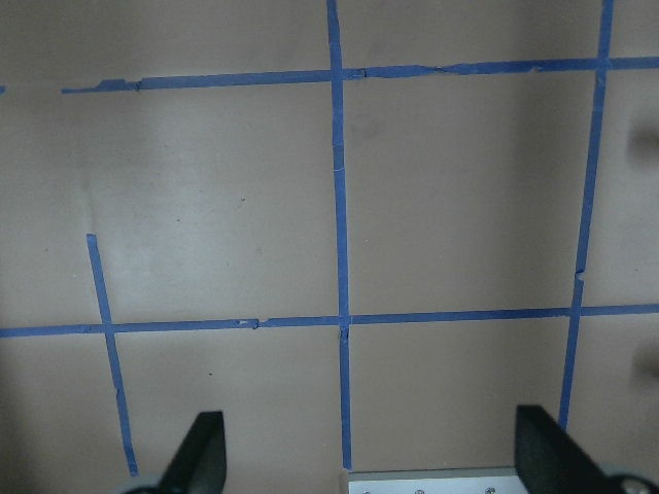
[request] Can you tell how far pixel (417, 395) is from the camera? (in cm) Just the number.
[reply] 52.0
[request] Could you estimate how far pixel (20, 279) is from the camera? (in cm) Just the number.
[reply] 48.0
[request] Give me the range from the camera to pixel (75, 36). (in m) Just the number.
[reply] 0.417
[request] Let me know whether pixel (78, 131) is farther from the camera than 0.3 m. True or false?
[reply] True.
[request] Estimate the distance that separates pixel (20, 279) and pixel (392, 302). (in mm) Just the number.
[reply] 379
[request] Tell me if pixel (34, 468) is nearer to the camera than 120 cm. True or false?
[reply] True.
